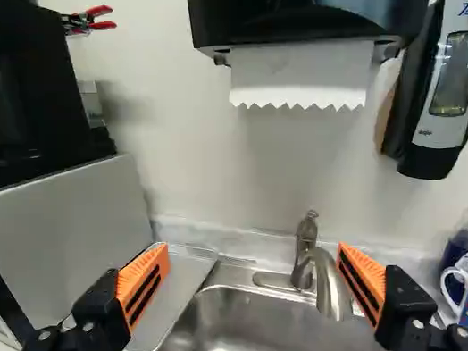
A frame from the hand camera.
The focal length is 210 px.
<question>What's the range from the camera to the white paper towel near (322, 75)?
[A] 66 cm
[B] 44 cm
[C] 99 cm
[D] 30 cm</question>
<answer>[D] 30 cm</answer>
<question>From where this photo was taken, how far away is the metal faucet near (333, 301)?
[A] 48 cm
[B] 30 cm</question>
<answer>[B] 30 cm</answer>
